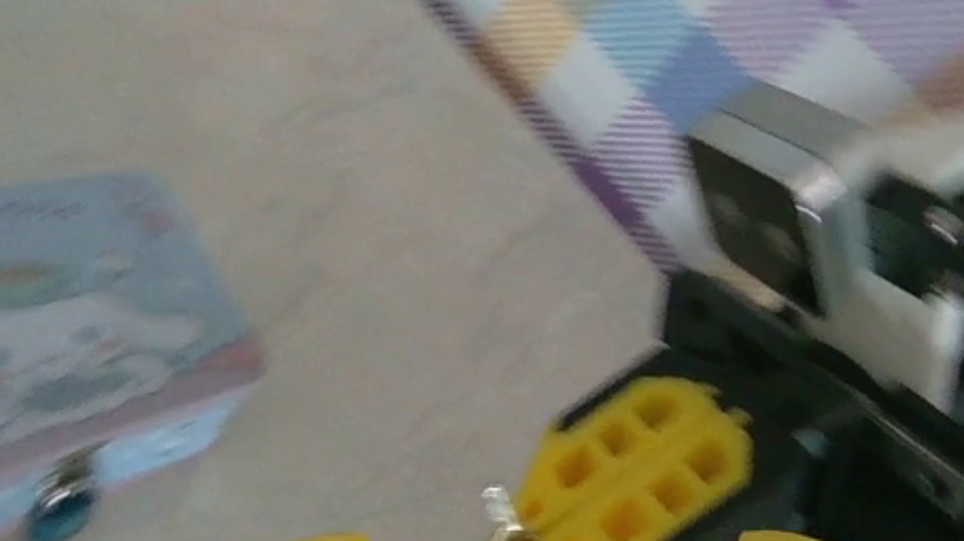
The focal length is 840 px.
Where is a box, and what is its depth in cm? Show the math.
Pixel: (66, 348)
Edges: (32, 186), (79, 524)
Span in the image = √((79 − 32)² + (524 − 186)²) = 341 px
Physical span ≈ 15.1 cm
Depth = focal length × physical span ÷ span in the image = 840 × 15.1 ÷ 341 = 37.2 cm
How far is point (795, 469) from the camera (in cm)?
17.8
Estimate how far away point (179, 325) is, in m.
0.376
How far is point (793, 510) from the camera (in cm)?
18.2
